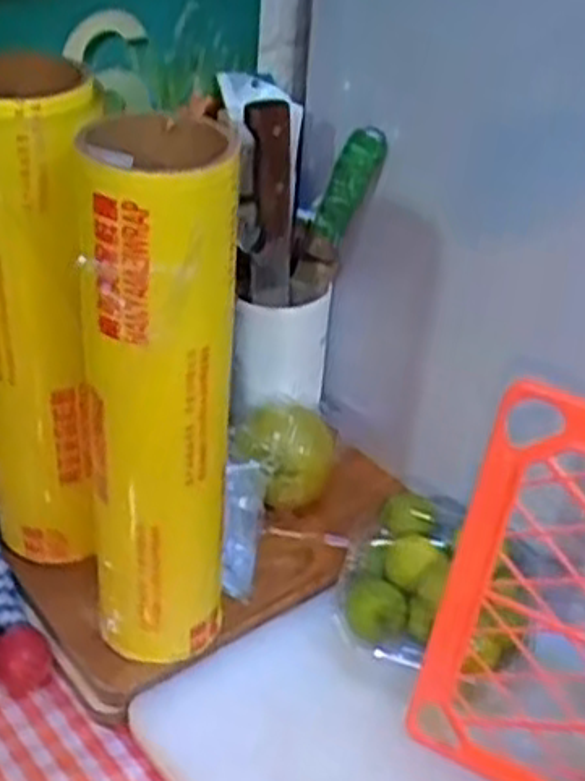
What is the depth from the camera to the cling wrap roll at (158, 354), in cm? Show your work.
Opposite edges: (155, 111), (155, 663)
Physical size across the line of sight ≈ 34.5 cm
Apparent size = 663 - 111 = 552 px
Focal length ≈ 1000 px
Distance = focal length × physical size / apparent size = 1000 × 34.5 / 552 = 62.5 cm
